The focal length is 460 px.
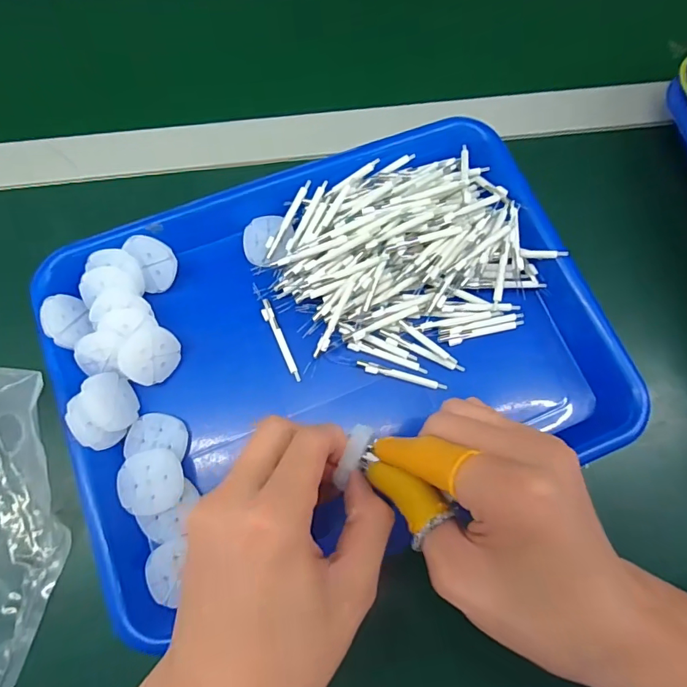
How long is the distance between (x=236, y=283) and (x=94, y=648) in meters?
0.238

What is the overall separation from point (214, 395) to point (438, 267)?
167mm

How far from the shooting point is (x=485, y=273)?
0.310 metres

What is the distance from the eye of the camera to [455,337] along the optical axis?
0.304 meters

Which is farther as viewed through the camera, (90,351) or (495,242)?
(495,242)

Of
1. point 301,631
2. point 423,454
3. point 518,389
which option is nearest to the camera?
point 301,631

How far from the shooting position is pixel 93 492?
0.253m

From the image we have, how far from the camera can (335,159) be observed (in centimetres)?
31.4

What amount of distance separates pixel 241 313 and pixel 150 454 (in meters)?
0.104

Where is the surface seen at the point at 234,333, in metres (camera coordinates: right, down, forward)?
(-0.072, -0.007, 0.302)

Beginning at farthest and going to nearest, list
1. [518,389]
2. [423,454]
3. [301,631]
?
[518,389] → [423,454] → [301,631]

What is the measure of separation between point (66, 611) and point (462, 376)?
0.277 m

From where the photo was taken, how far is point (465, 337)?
0.997 feet

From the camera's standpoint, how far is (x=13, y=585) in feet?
0.873

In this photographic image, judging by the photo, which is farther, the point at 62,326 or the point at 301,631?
the point at 62,326

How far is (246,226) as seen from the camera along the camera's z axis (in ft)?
1.033

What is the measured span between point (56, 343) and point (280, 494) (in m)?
0.179

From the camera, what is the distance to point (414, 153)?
325 millimetres

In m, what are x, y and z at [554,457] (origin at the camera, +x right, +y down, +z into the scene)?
(0.085, 0.046, 0.185)

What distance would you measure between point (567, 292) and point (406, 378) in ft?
0.398

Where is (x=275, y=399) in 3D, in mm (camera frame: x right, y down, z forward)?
(-44, 35, 293)

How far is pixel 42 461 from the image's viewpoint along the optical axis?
0.277m

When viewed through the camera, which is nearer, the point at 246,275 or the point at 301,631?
the point at 301,631
